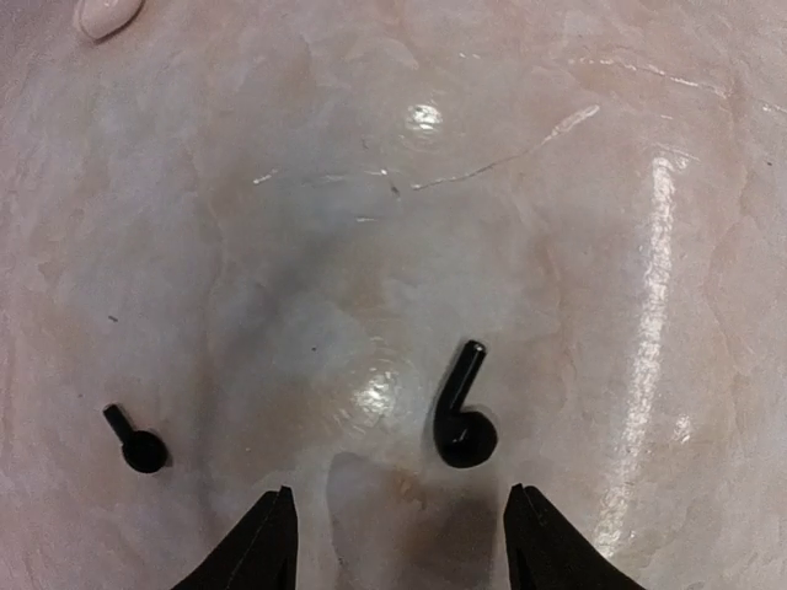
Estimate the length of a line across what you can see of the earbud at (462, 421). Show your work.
True span ~ 2.8 cm
Endpoints: (455, 362), (469, 467)
Span in pixels = sqrt((469 - 455)**2 + (467 - 362)**2) = 106 px
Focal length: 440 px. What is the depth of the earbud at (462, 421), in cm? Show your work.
Distance = focal length * true span / span in pixels = 440 * 2.8 / 106 = 11.6 cm
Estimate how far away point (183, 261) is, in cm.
13.7
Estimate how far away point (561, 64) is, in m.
0.121
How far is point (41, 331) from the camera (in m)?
0.149
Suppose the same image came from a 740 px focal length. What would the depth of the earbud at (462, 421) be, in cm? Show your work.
Distance = focal length * true span / span in pixels = 740 * 2.8 / 106 = 19.5 cm
